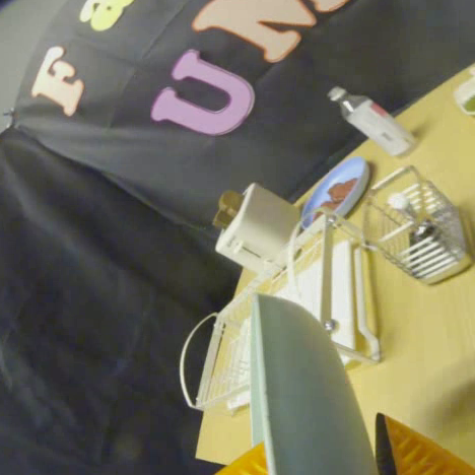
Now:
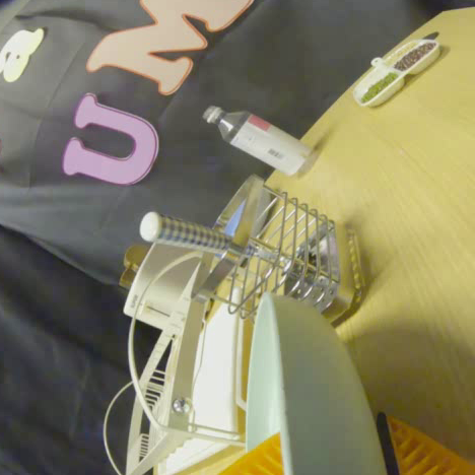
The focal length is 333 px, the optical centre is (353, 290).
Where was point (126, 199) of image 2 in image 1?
[211, 148]
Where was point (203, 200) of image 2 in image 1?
[289, 159]
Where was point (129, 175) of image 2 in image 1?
[218, 126]
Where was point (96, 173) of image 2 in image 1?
[185, 121]
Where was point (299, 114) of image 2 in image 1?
[392, 99]
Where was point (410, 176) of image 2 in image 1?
out of view
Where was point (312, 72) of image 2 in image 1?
[410, 62]
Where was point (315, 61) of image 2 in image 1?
[414, 53]
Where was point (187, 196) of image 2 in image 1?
[274, 153]
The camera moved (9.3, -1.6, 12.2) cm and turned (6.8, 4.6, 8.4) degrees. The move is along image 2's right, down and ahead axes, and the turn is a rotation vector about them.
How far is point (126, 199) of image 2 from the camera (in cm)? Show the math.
Same point in image 1: (211, 148)
Lens distortion: too large to triangulate
Estimated depth ≈ 80.3 cm
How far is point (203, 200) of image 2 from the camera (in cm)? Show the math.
Same point in image 1: (289, 159)
Lens distortion: too large to triangulate
Estimated depth ≈ 88.1 cm
